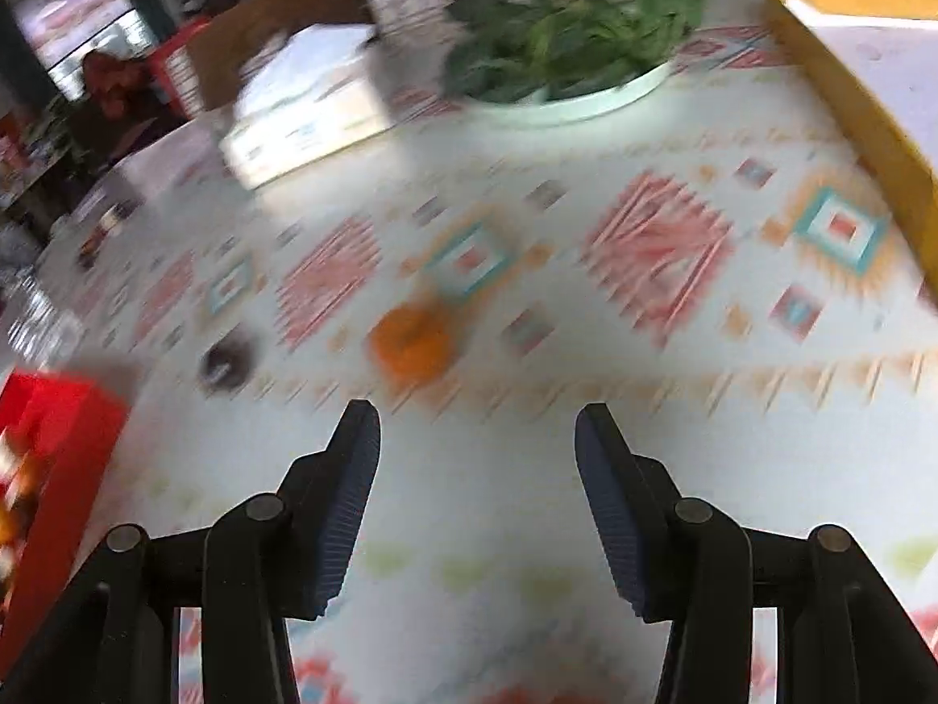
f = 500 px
Sliding the greens toward the dark fruit at pixel (227, 362)? Push it right or left, as the camera sees it?
A. right
B. left
=> B. left
Is pulling the orange at pixel (412, 343) to the right in the photo a way to move it away from the dark fruit at pixel (227, 362)?
A. no
B. yes
=> B. yes
Would the left-right distance between the greens and the orange at pixel (412, 343) start shrinking if the greens rolled toward the right of the picture?
A. no
B. yes
=> A. no
Which side should I shove the yellow tray at pixel (877, 147) from, left or right, so it slides out of the frame across the closer side edge?
A. left
B. right
=> A. left
If a level laser beam moves downward across the image from its top, which of the dark fruit at pixel (227, 362) or the greens does it cross first?
A. the greens
B. the dark fruit
=> A. the greens
